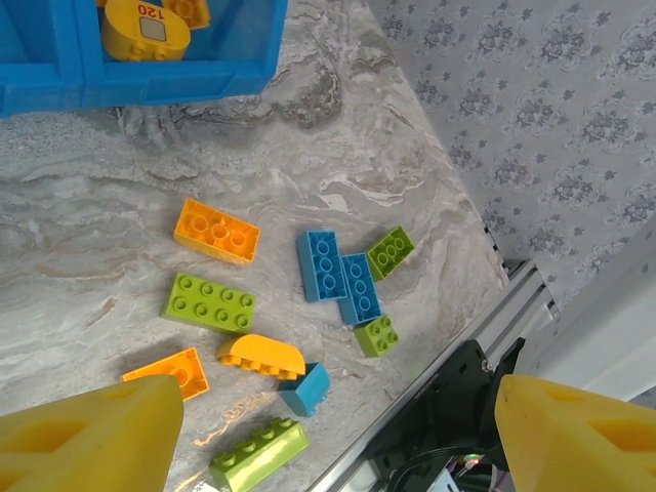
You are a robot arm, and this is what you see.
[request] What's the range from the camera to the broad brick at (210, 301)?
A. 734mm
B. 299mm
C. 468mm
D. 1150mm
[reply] B.
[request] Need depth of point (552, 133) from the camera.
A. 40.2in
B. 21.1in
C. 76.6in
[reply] B.
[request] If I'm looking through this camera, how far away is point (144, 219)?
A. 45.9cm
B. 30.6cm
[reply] B.
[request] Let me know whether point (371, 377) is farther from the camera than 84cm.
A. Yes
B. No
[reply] B.
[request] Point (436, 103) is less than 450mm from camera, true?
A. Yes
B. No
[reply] B.
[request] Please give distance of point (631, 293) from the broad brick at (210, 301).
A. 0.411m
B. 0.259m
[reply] B.
